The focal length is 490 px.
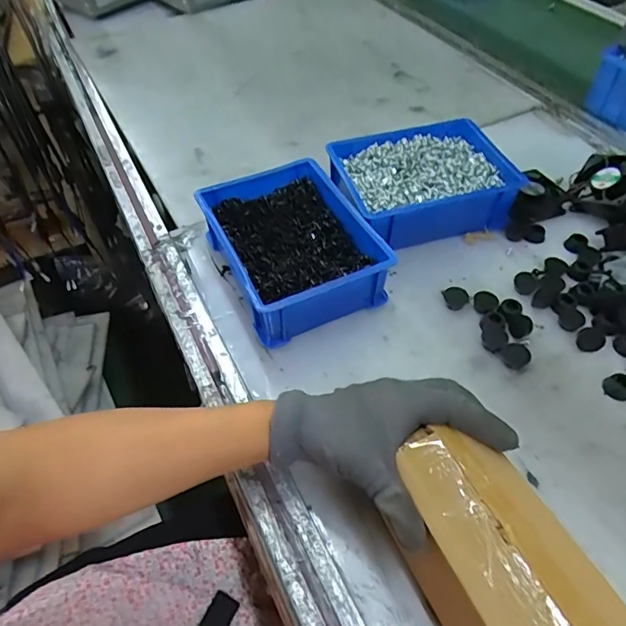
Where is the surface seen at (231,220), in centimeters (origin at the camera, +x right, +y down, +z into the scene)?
(-9.1, -10.3, 54.9)

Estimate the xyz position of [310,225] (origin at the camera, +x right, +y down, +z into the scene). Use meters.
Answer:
(-0.003, -0.098, 0.546)

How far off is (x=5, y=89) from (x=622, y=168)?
0.913 meters

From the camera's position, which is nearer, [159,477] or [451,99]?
[159,477]

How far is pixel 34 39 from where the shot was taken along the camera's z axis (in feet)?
2.496

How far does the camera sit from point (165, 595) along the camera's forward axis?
434mm

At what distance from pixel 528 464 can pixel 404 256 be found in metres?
0.258

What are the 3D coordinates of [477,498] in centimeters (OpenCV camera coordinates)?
(10.3, 11.6, 30.8)

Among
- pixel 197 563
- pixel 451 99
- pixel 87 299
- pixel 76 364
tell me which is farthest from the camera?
pixel 87 299

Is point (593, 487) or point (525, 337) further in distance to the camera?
point (525, 337)

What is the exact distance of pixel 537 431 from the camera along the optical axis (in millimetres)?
426

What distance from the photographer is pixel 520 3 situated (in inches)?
44.32

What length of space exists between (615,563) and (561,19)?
1.076 m

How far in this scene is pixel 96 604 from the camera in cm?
41.7

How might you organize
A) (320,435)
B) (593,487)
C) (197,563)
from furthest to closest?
(197,563), (593,487), (320,435)

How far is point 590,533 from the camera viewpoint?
1.231 feet

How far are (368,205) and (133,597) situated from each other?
44.2 cm

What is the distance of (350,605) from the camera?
0.344 metres

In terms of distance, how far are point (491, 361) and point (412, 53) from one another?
2.422ft

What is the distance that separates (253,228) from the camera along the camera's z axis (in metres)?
0.548

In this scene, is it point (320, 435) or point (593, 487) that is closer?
point (320, 435)

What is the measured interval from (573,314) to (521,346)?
76 millimetres

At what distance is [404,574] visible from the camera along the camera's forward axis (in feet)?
1.166
